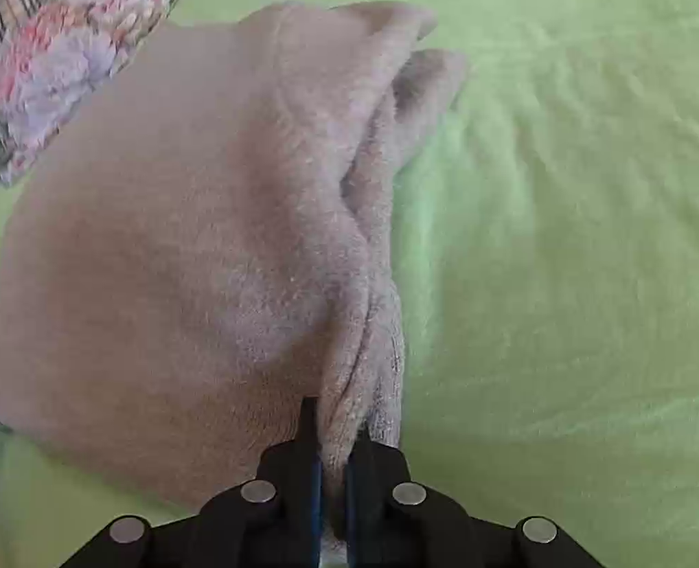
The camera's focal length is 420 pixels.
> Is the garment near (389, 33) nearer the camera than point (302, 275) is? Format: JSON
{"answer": false}
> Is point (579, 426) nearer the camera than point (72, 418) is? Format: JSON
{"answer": true}
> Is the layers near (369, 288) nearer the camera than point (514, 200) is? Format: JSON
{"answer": true}
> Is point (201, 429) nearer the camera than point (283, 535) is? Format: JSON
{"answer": false}
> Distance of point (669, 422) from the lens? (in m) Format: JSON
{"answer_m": 0.084}
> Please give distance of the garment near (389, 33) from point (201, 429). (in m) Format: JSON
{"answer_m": 0.188}
